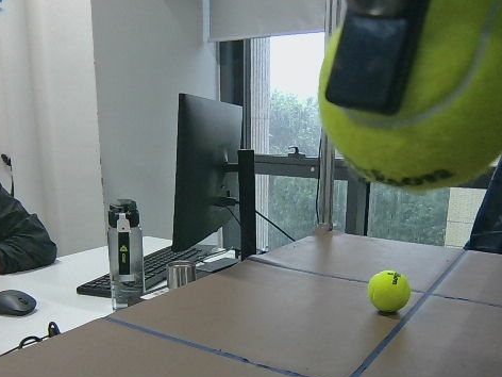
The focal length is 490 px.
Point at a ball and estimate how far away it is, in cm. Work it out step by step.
Location: (388, 287)
Edges: (379, 272), (398, 309)
Size in the image = √((398 − 379)² + (309 − 272)²) = 42 px
Real size ≈ 6.5 cm
Depth = focal length × real size / size in the image = 490 × 6.5 / 42 = 75.8 cm
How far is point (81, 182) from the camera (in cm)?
235.5
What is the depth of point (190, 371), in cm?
59.5
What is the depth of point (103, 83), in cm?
223.9
